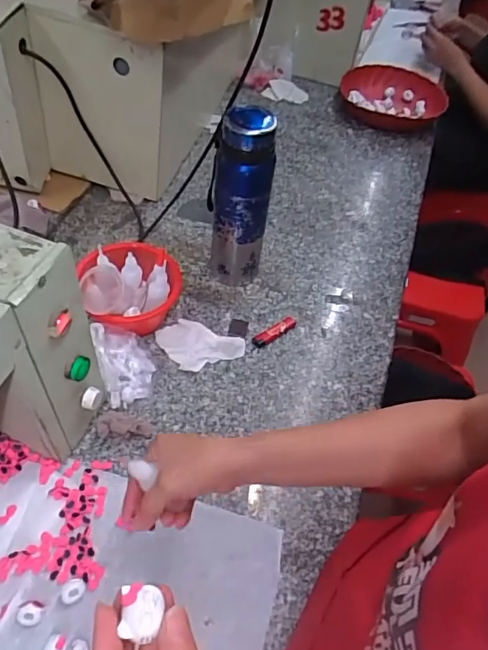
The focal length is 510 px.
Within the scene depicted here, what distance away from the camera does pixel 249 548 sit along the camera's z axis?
0.60m

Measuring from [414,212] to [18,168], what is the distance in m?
0.73

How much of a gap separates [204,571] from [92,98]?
28.42 inches

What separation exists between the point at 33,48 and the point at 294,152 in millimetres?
536

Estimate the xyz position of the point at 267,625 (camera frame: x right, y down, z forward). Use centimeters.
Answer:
(2.5, 32.3, 54.6)

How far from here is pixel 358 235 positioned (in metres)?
0.95

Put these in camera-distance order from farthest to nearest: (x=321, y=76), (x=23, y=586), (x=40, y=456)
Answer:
1. (x=321, y=76)
2. (x=40, y=456)
3. (x=23, y=586)

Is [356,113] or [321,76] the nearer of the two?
[356,113]

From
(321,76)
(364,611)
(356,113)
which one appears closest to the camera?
(364,611)

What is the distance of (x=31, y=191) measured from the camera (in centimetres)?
91.9

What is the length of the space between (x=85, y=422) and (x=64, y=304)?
0.22 meters

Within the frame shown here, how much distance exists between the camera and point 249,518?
61.6 centimetres

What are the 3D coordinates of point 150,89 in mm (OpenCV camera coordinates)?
(-146, -368, 805)

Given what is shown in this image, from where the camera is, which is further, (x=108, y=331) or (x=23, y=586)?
(x=108, y=331)

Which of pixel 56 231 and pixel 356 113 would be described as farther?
pixel 356 113

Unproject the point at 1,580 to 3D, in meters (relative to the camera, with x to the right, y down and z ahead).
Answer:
(-0.256, 0.270, 0.534)

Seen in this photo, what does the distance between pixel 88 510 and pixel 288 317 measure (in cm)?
40.4

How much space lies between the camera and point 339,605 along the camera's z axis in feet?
1.35

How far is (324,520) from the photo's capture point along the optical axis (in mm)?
621

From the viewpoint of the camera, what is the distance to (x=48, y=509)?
58.7cm

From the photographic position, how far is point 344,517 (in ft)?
2.05

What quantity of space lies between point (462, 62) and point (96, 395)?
1.23 meters

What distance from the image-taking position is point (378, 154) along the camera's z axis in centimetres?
113.0
